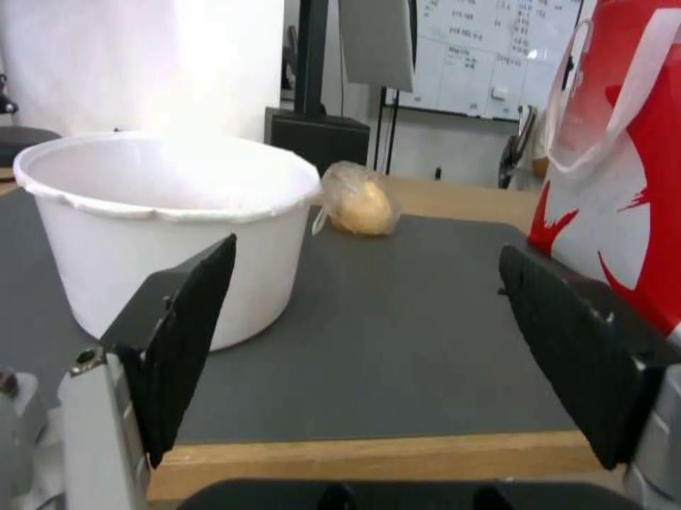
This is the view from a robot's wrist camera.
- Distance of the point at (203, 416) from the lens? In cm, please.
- Approx. 22.4 centimeters.
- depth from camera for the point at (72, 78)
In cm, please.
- Approx. 71.1 centimeters.
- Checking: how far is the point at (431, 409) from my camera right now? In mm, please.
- Approx. 256 millimeters.
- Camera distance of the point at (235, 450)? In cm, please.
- Approx. 21.2 centimeters.
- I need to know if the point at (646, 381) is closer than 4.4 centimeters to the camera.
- No.
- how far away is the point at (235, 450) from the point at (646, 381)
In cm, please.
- Approx. 20.4 centimeters.
